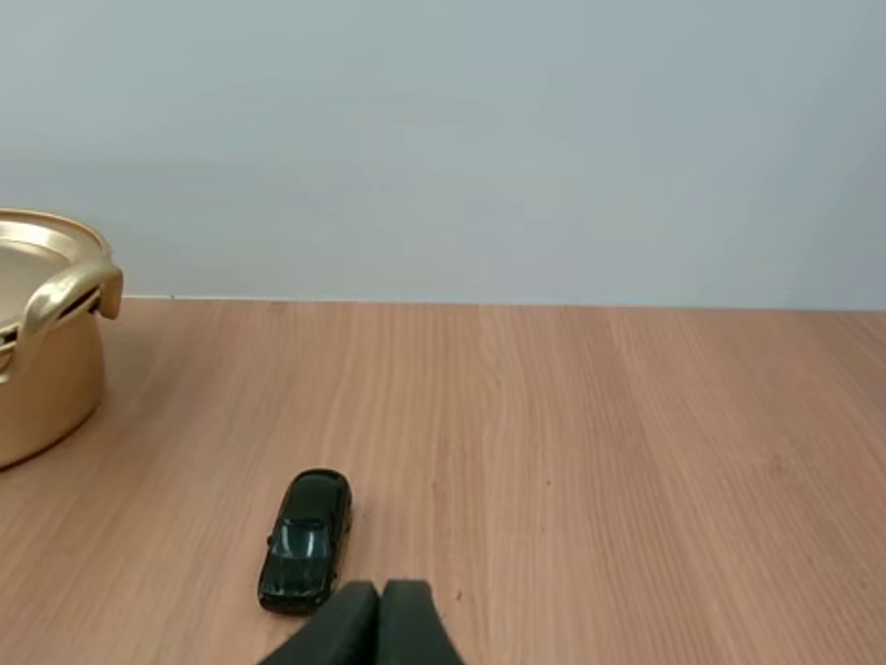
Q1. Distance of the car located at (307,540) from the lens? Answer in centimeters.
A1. Depth: 27.8 centimeters.

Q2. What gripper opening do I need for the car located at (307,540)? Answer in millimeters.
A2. Close to 28 millimeters.

